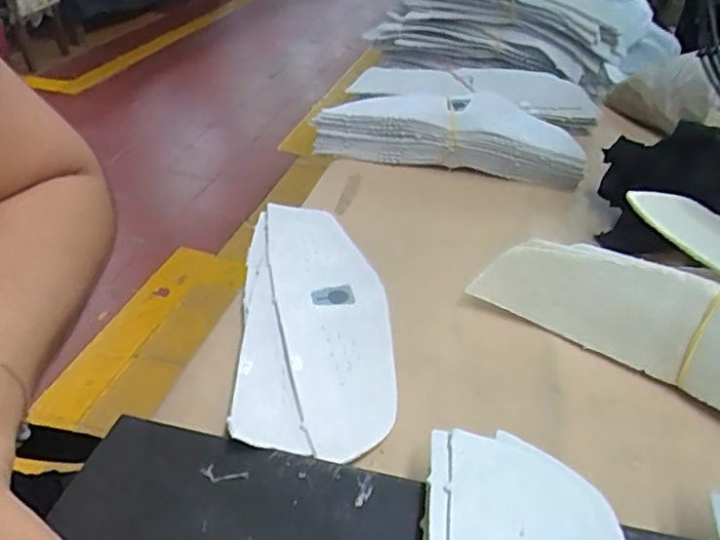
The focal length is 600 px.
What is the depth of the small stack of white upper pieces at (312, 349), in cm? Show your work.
Endpoints: (317, 209), (317, 459)
Physical size ≈ 13.4 cm
Size in the image = 459 - 209 = 250 px
Depth = focal length × physical size / size in the image = 600 × 13.4 / 250 = 32.2 cm
